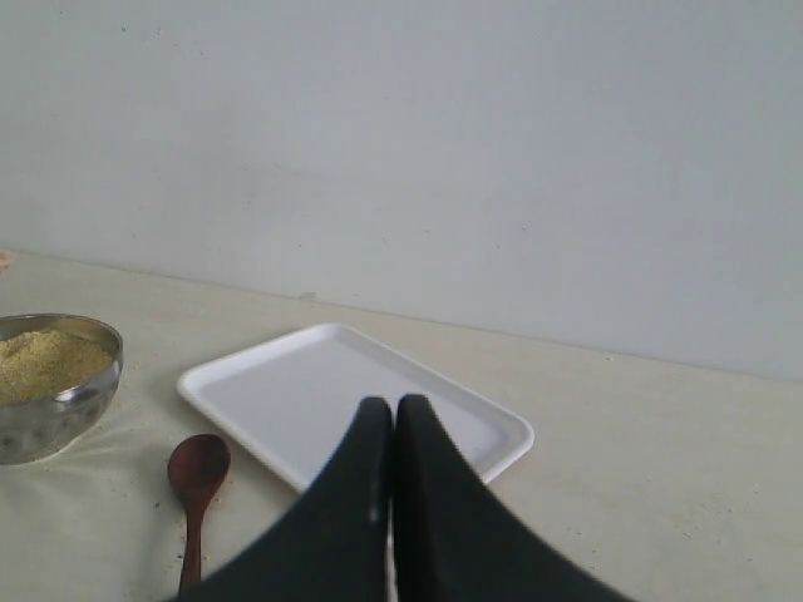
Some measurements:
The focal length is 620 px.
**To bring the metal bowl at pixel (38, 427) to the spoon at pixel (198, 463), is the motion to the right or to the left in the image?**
Right

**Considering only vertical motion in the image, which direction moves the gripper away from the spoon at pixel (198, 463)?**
Up

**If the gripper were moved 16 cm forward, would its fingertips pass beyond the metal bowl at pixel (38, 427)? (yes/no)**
No

